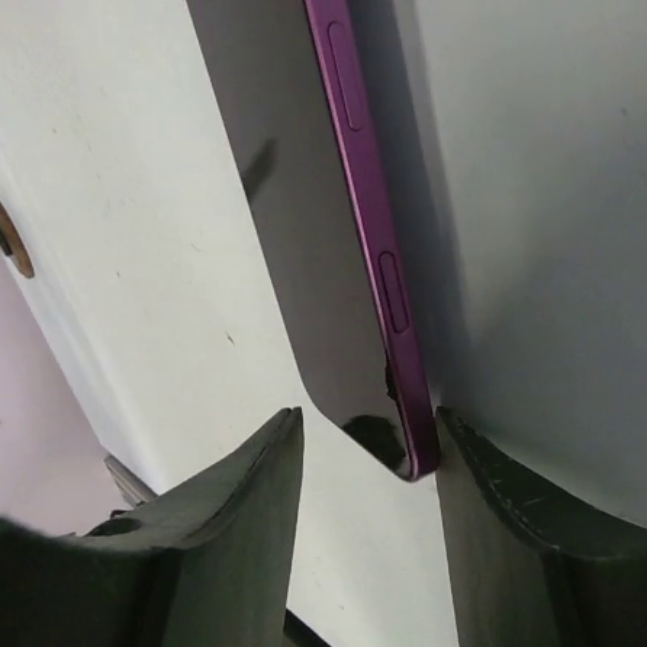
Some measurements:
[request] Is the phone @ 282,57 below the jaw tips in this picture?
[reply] no
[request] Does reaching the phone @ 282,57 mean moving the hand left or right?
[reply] left
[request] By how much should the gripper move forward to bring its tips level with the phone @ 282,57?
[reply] about 4.7 cm
